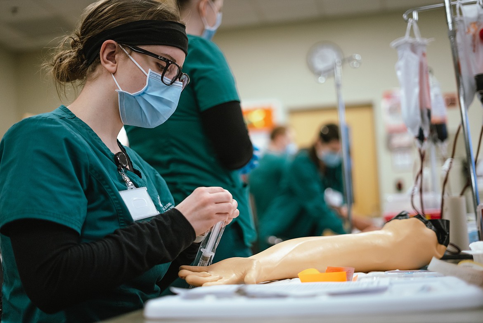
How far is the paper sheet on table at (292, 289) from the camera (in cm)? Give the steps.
Opposite edges: (176, 293), (388, 285)
Actual size ≈ 30.3 cm
Apparent size = √((388 − 176)² + (293 − 285)²) = 212 px
Focal length ≈ 450 px
Depth = focal length × actual size ÷ apparent size = 450 × 30.3 ÷ 212 = 64.3 cm
